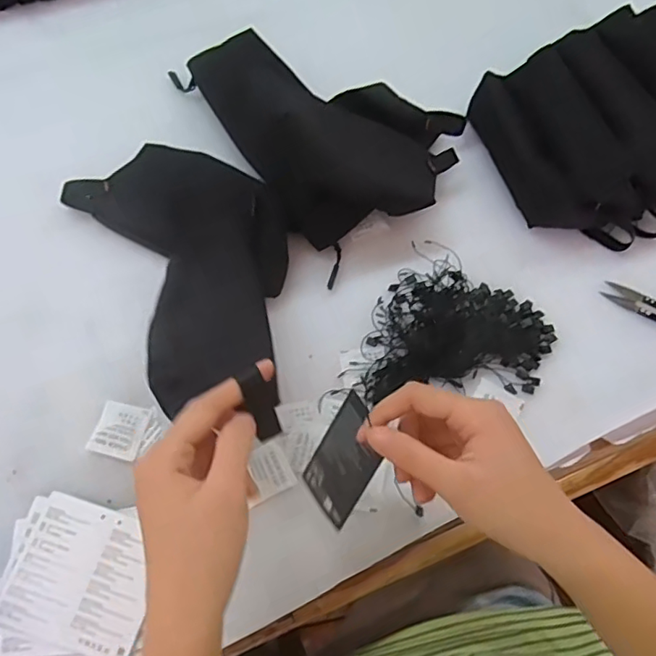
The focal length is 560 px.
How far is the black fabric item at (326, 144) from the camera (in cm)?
53.2
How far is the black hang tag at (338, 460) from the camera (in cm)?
37.6
